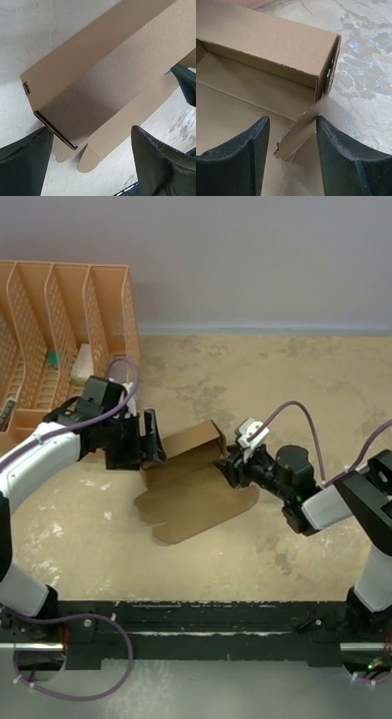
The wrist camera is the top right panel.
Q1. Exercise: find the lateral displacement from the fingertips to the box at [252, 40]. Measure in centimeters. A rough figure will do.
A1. Maybe 3 centimeters to the left.

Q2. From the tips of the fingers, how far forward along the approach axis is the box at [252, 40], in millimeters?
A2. Approximately 41 millimeters.

